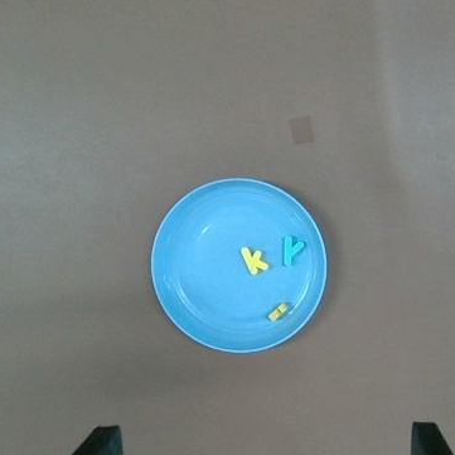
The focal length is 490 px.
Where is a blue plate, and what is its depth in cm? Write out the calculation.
Location: (211, 294)
Edges: (151, 265), (325, 265)
Apparent size = 325 - 151 = 174 px
Physical size: about 19.7 cm
Depth = focal length * physical size / apparent size = 490 * 19.7 / 174 = 55.5 cm
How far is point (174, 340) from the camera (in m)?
0.583
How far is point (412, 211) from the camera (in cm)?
56.2
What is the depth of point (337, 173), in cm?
55.9
